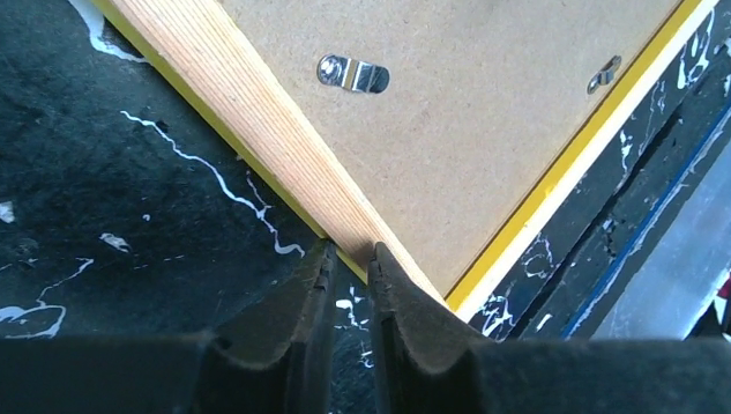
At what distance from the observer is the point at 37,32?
0.090 meters

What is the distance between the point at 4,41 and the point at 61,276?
0.172 feet

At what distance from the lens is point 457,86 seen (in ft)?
0.547

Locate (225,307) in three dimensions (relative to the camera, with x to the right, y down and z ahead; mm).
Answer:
(-42, 30, 148)

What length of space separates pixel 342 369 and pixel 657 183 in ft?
0.967

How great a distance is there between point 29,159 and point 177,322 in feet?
0.198

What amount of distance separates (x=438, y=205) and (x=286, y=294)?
0.324 ft

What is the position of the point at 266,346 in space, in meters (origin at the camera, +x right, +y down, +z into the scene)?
(-0.015, 0.020, 0.074)

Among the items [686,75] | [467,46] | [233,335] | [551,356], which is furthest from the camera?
[686,75]

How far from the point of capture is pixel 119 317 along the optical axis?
0.127m

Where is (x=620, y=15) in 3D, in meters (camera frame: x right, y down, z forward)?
(0.112, -0.084, 0.217)

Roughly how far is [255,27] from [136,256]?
63 mm

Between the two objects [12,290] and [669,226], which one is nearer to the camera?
[12,290]

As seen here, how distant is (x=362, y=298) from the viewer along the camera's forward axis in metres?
0.190

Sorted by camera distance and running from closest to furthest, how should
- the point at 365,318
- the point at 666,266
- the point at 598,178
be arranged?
the point at 365,318, the point at 598,178, the point at 666,266

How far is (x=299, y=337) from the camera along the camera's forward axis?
7.9 centimetres

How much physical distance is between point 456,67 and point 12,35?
0.399 feet

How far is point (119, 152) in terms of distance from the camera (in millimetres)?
109

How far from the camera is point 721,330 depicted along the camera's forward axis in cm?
100.2

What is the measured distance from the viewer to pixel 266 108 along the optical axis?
114 millimetres

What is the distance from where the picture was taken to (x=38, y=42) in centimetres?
9.0

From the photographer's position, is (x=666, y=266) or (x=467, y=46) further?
(x=666, y=266)
